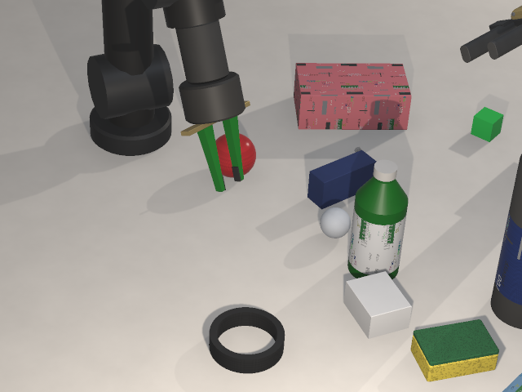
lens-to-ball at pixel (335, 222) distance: 181 centimeters.
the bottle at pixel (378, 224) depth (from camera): 170 centimeters.
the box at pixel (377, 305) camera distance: 167 centimeters.
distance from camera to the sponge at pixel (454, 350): 162 centimeters.
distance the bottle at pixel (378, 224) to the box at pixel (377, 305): 11 centimeters.
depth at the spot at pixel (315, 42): 225 centimeters.
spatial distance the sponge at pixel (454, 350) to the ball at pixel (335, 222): 28 centimeters.
